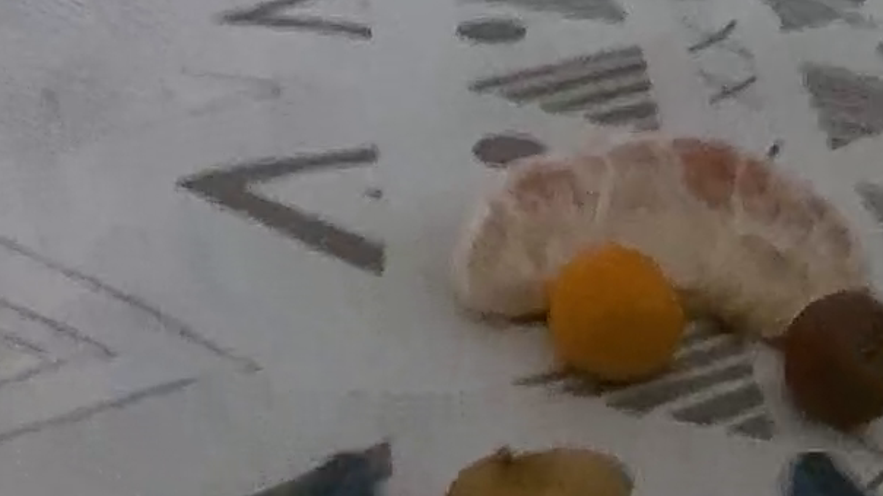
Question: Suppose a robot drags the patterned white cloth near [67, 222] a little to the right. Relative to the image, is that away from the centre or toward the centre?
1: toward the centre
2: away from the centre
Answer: 1

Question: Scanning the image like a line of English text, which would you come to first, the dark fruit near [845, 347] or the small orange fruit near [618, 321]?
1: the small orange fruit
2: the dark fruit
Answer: 1

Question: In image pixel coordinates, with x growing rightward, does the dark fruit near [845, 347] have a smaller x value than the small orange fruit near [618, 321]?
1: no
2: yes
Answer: 1

